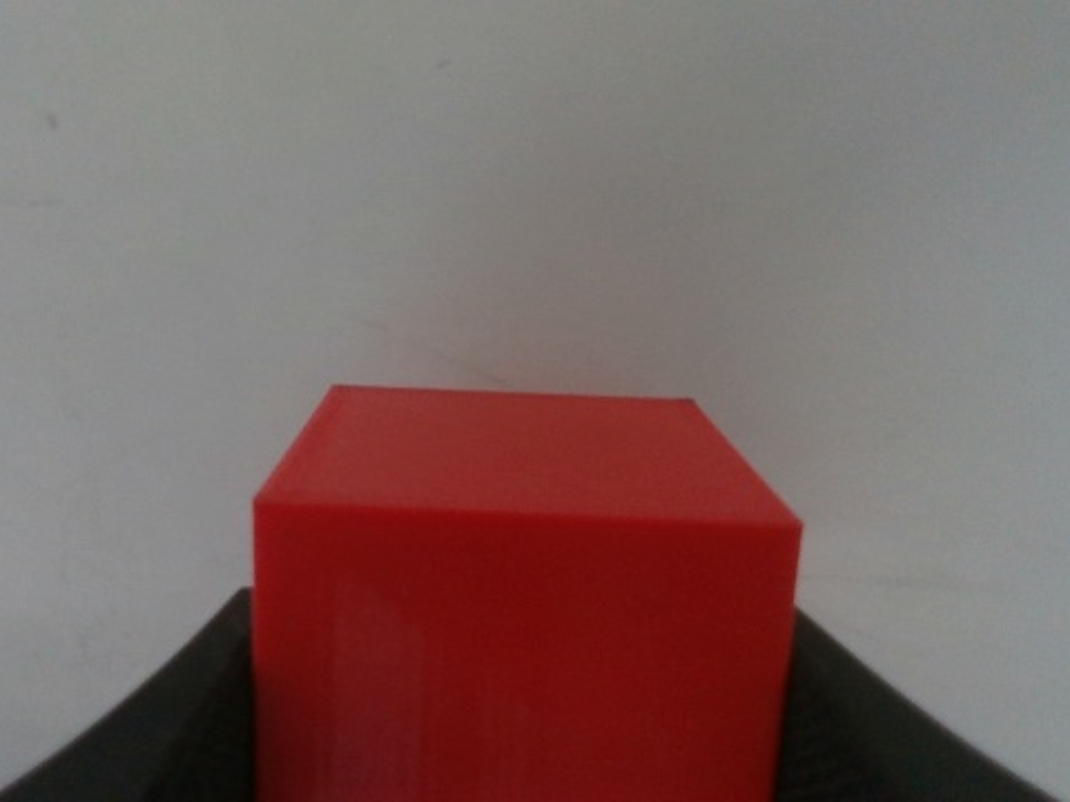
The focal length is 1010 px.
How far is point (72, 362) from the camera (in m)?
0.172
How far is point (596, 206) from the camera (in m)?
0.160
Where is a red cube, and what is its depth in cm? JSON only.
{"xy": [520, 584], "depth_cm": 9.5}
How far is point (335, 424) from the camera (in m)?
0.130
